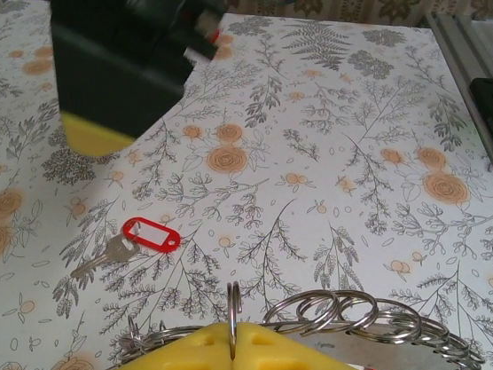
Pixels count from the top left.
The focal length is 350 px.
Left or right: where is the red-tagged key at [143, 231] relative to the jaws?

Left.

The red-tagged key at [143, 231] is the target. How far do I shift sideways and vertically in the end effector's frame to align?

2.7 inches to the left and 2.5 inches down.

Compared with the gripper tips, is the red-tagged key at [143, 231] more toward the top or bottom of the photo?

Top.

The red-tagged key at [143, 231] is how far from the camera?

11.1 inches.

